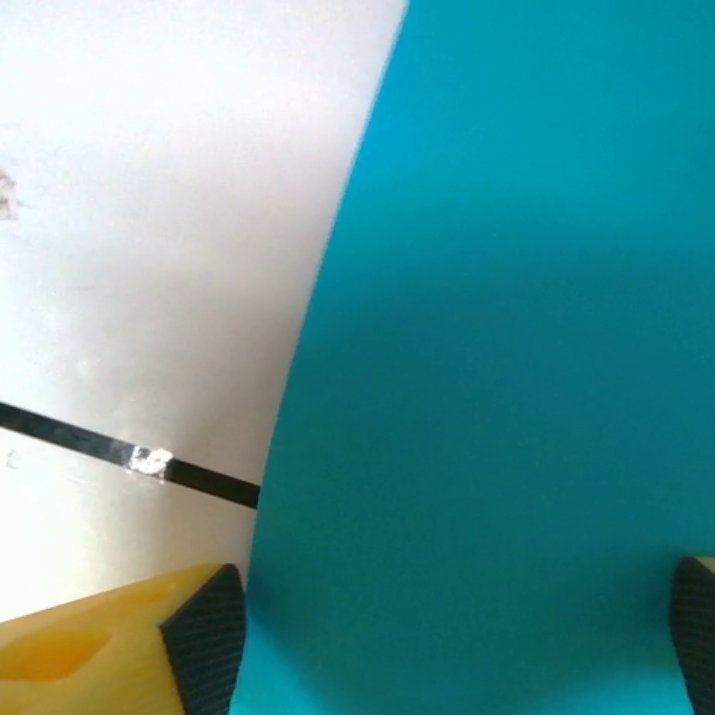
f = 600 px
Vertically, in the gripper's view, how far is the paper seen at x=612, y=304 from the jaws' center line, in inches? up by 1.7 inches
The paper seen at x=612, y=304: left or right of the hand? right
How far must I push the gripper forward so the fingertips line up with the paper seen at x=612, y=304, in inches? 0.5 inches
